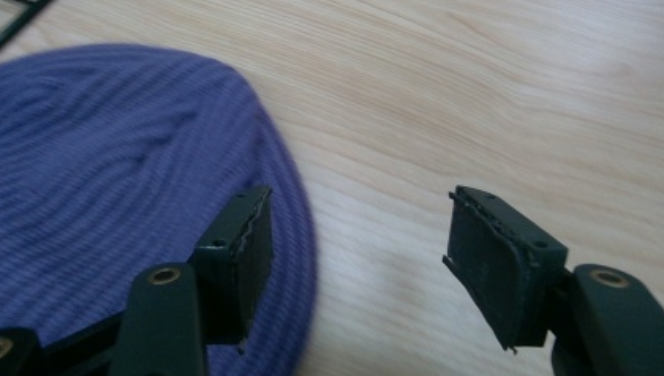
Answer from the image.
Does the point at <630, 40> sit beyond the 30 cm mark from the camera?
No
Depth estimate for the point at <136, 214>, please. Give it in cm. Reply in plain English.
About 13 cm from the camera.
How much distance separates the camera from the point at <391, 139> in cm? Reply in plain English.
About 16 cm.
